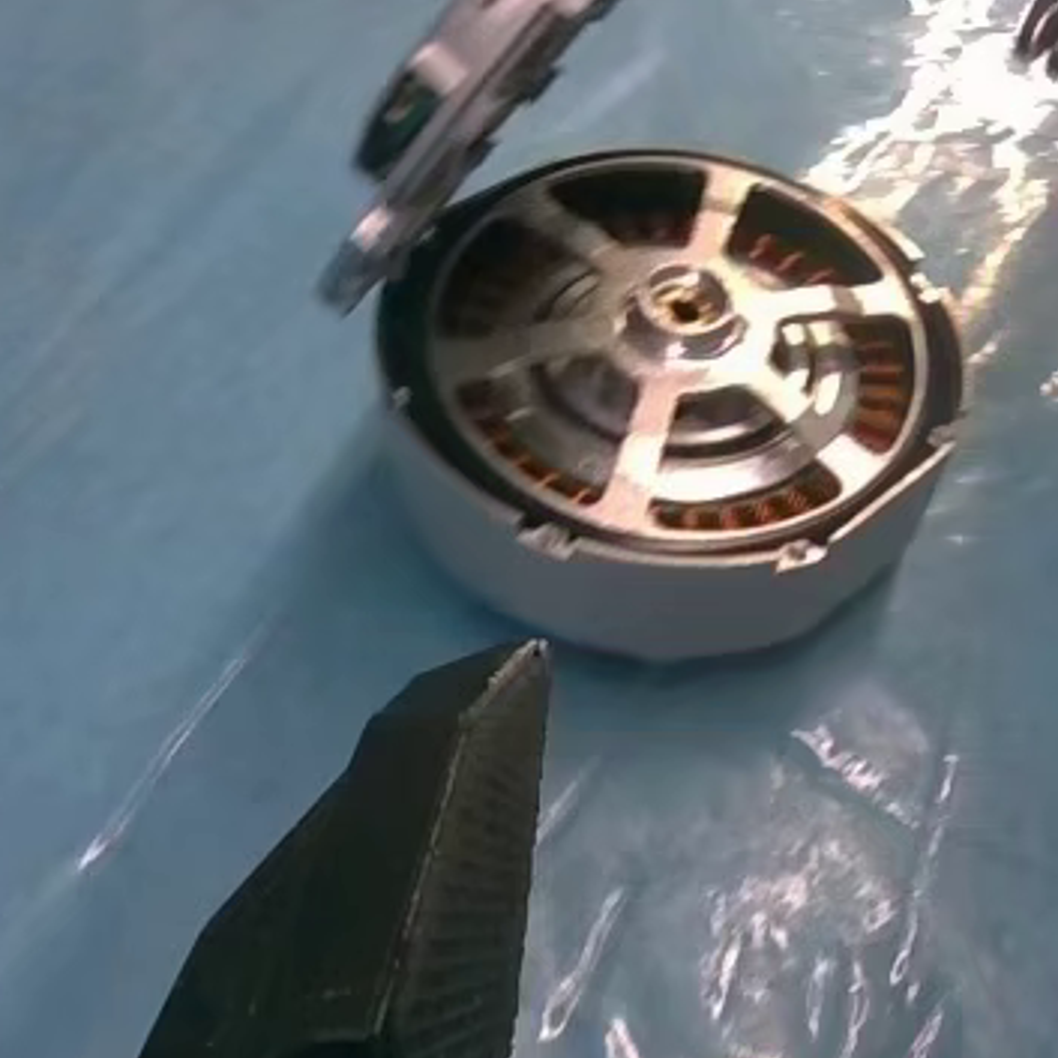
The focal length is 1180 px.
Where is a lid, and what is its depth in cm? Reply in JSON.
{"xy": [529, 25], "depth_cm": 13.1}
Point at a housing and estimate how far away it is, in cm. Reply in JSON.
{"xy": [669, 567], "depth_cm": 16.4}
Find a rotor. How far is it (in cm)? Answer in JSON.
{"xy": [675, 385], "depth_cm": 17.7}
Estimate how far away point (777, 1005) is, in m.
0.160
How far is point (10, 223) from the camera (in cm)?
23.3
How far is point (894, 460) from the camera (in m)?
0.178
